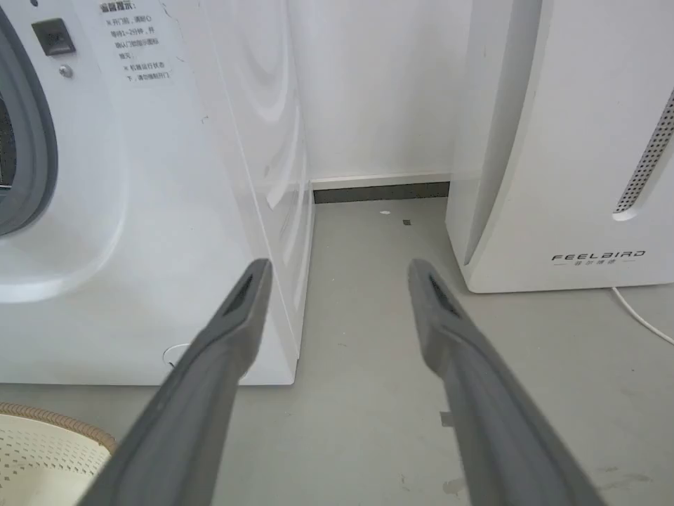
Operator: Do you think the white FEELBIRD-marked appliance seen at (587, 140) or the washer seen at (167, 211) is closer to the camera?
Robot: The washer.
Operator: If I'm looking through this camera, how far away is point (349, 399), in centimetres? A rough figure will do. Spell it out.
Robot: Fifty-two centimetres.
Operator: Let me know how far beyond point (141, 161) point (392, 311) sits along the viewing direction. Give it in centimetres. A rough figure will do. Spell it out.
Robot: Thirty-seven centimetres.
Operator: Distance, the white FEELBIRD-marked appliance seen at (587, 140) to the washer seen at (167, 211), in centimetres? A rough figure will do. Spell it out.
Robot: Forty-eight centimetres.
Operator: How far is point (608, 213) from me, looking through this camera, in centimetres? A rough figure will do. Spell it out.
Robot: Forty-nine centimetres.
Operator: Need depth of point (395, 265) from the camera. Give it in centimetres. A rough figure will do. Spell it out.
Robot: Seventy-three centimetres.
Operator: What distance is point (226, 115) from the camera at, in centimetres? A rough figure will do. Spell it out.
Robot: Twenty-nine centimetres.
